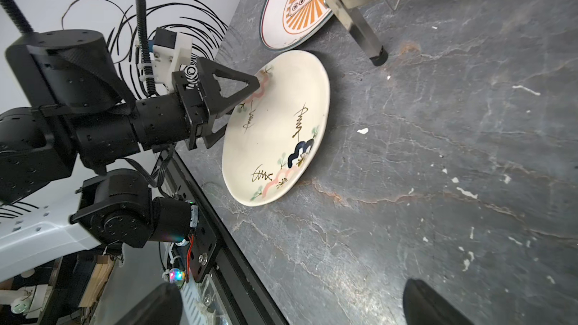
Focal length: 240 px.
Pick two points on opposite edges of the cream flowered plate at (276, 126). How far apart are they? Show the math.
Actual size ≈ 19.2 cm
Opposite edges: (233, 197), (319, 60)
Size in the image = √((319 - 233)² + (197 - 60)²) = 162 px
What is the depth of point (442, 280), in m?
0.16
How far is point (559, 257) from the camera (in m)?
0.13
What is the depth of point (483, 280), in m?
0.15
